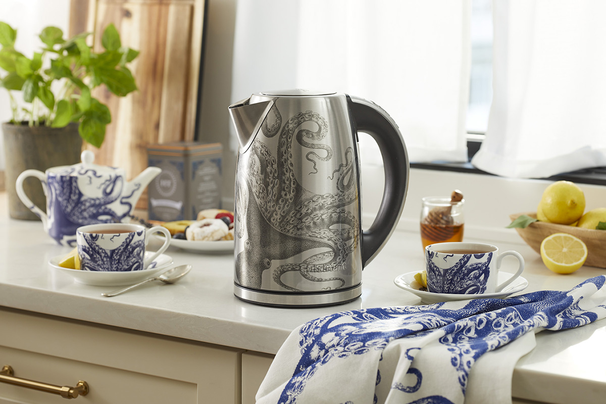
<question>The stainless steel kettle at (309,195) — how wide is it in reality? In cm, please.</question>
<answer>That'd be about 24.5 centimeters.</answer>
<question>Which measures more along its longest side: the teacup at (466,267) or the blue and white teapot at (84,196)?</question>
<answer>The blue and white teapot, by longest dimension.</answer>
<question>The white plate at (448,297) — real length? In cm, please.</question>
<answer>It measures roughly 15.8 centimeters.</answer>
